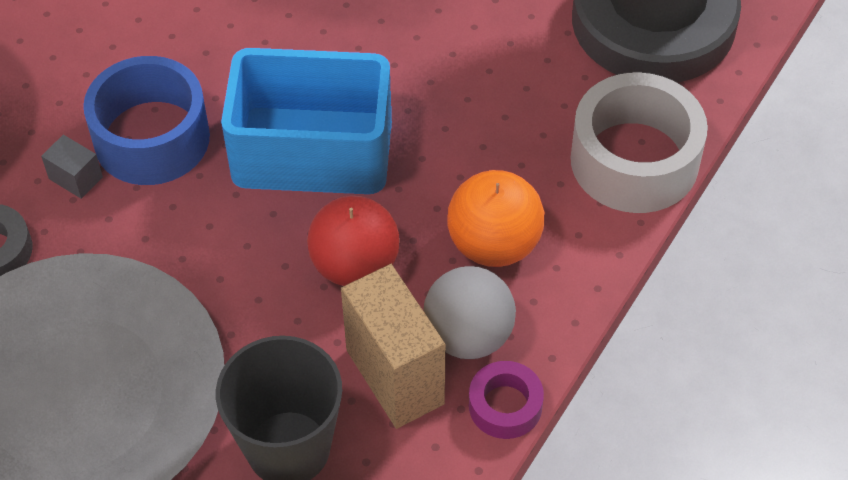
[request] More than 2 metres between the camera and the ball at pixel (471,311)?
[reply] no
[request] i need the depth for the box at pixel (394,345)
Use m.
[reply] roughly 1.067 metres
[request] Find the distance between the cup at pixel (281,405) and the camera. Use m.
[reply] roughly 1.126 metres
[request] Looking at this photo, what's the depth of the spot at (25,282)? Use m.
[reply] roughly 1.180 metres
